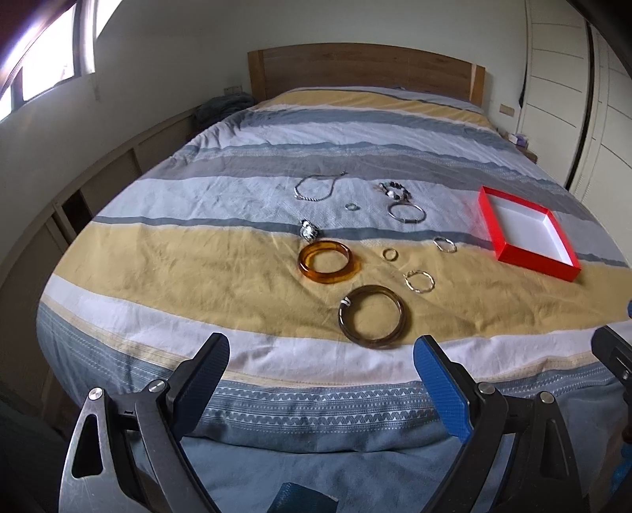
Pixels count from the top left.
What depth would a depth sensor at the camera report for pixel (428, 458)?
That's 0.15 m.
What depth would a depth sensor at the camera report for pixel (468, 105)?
That's 1.19 m.
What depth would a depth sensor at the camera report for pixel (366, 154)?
That's 0.61 m.
